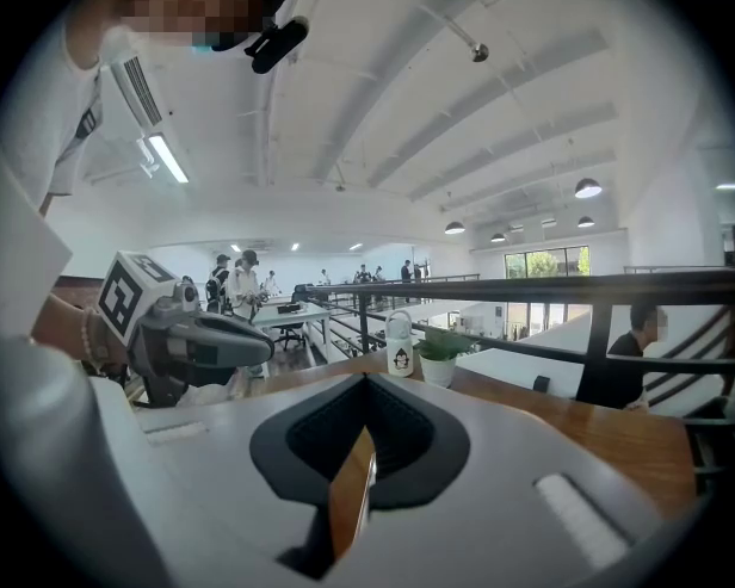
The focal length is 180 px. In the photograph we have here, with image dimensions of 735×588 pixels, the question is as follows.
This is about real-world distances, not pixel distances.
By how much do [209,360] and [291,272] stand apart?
4287 millimetres

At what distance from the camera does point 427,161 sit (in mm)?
3230

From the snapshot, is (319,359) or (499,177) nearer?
(319,359)

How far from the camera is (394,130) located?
7.992ft

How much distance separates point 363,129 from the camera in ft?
7.254

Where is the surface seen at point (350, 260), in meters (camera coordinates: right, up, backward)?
(-0.444, 0.855, -4.526)

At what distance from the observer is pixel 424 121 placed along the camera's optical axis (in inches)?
86.25

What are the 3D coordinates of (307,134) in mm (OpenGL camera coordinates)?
(-1003, 2634, -2265)

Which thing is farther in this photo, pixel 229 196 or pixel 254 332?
pixel 229 196

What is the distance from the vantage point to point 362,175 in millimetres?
3722

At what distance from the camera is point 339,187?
308.5cm

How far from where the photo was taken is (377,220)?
432.1 cm

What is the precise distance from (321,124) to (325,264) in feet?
9.657

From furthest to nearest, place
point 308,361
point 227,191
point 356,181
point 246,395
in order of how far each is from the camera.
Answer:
point 356,181
point 227,191
point 308,361
point 246,395

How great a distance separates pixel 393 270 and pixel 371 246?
0.896 m

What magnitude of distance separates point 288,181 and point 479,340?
4.416 metres

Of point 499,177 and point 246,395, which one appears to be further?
point 499,177

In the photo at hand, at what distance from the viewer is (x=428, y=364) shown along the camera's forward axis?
0.452 metres

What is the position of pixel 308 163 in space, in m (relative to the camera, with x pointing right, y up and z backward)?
(-1.212, 2.646, -3.064)

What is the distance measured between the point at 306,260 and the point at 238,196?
2121 mm

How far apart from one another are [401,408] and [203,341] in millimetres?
174

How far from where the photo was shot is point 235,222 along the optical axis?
3.165 m

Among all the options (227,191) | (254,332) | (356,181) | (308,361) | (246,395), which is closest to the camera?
(254,332)
